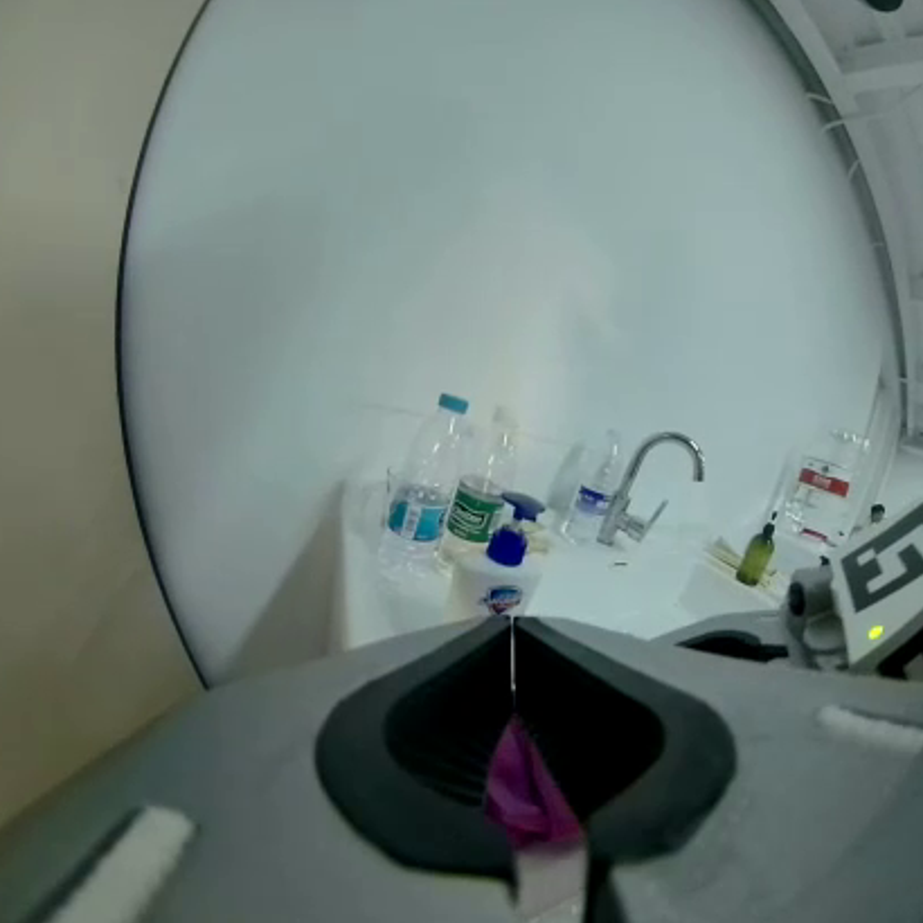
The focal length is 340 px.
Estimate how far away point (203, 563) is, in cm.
40.6
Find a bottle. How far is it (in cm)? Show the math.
Location: (424, 487)
Edge pixels: (397, 478), (451, 493)
Size in the image = √((451 − 397)² + (493 − 478)²) = 56 px
True size ≈ 6.2 cm
Distance from the camera = focal length × true size ÷ size in the image = 340 × 6.2 ÷ 56 = 37.6 cm
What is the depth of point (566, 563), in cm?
56.5
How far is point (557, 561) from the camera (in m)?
0.559
